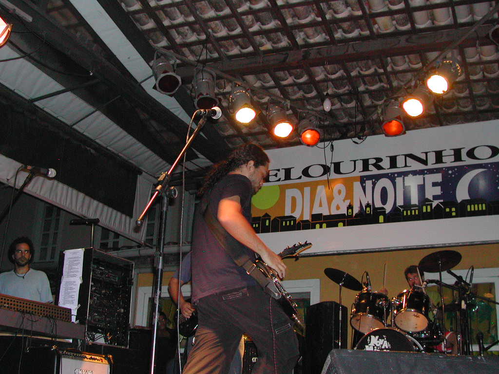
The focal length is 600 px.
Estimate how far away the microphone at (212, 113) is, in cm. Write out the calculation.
Edges: (202, 114), (221, 109)
Physical size across the view ≈ 7.7 cm
Size in pixels = √((221 - 202)² + (114 - 109)²) = 20 px
Depth = focal length · physical size / size in pixels = 600 · 7.7 / 20 = 231.0 cm
